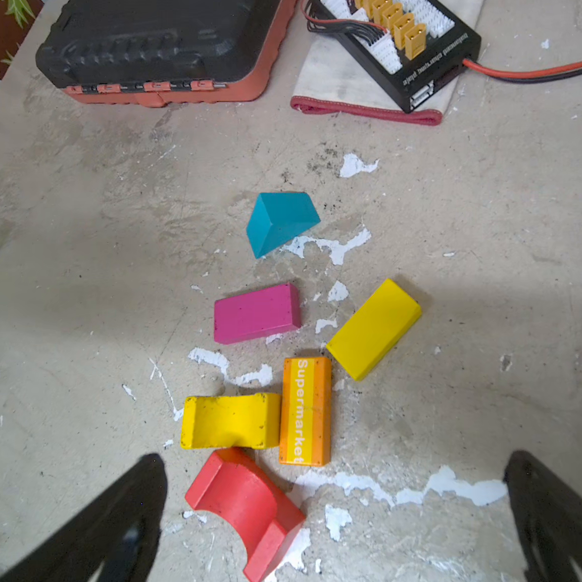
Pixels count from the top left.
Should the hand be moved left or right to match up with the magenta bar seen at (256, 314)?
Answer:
left
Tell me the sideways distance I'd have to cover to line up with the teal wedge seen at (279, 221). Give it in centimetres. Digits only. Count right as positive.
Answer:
-3.6
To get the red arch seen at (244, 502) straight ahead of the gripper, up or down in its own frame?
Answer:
down
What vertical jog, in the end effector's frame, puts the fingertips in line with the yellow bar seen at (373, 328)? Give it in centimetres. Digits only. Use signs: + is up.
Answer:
-3.2
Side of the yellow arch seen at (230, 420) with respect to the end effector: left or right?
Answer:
left
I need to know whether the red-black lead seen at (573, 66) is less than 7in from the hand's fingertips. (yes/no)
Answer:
no
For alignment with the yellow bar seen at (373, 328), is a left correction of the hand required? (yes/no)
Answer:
no
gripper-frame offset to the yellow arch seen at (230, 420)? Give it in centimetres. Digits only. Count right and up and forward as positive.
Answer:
(-6.5, -8.9, 9.8)
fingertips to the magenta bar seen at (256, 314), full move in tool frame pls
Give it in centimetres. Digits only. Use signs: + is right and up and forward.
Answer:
(-5.0, -4.0, 14.0)
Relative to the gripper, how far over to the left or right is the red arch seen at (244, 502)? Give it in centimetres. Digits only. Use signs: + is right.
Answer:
-5.0
